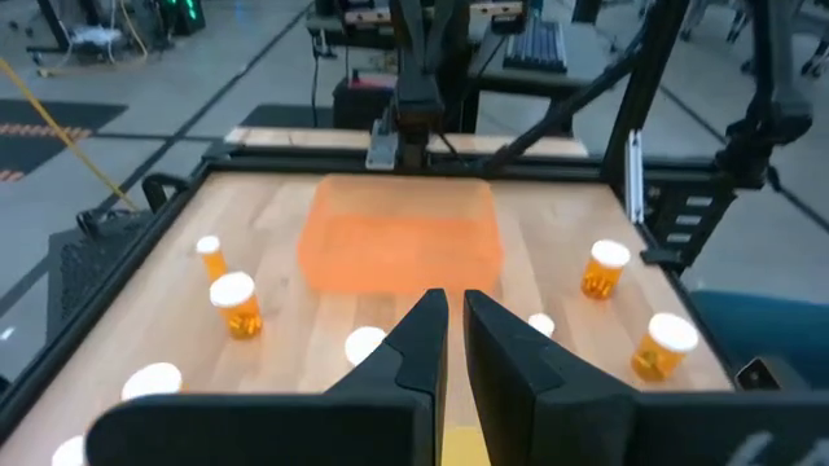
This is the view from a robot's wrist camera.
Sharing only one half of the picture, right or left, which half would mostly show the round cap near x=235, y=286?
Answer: left
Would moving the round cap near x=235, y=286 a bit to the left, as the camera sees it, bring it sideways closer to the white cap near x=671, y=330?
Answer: no
